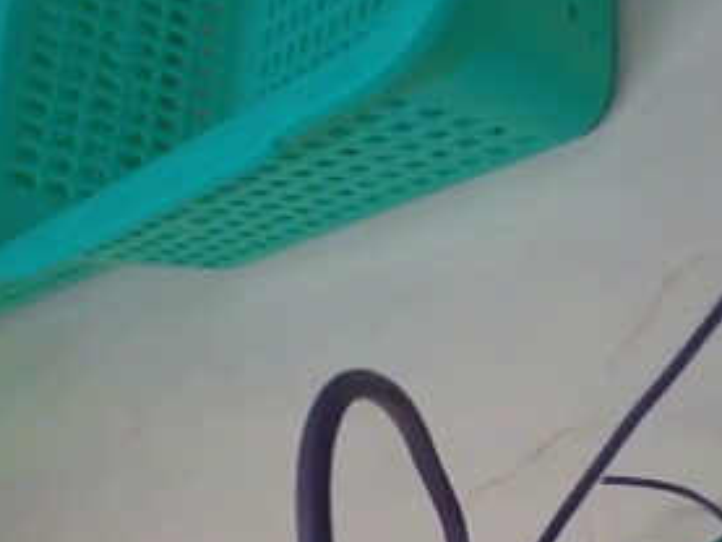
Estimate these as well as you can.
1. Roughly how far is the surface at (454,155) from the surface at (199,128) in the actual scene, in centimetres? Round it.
~17 cm.
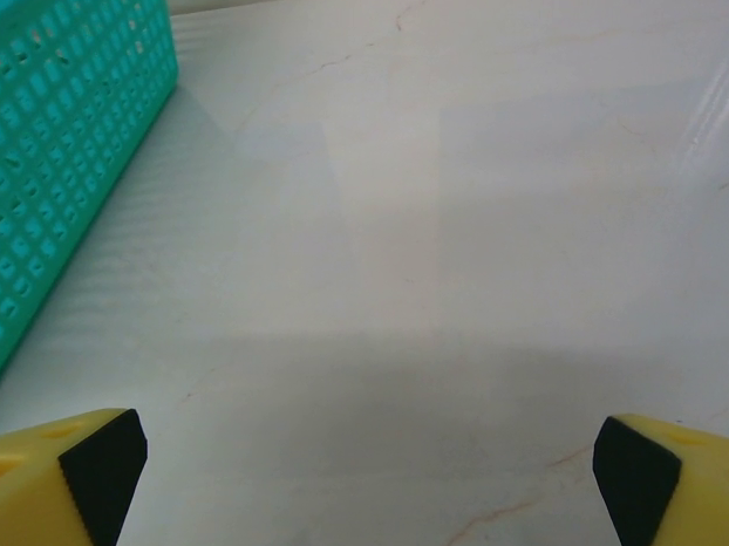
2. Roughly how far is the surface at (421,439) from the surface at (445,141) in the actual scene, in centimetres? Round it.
~16 cm.
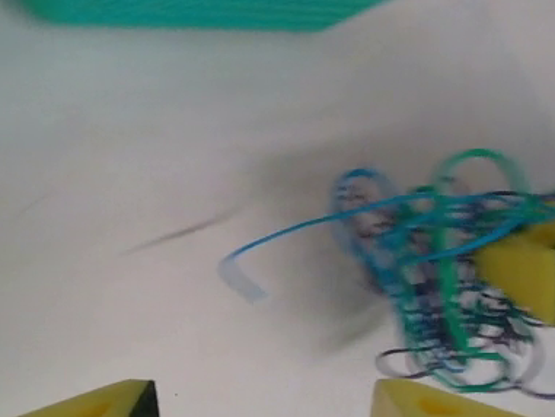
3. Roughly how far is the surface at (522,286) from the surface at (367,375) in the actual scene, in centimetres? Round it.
~10 cm.
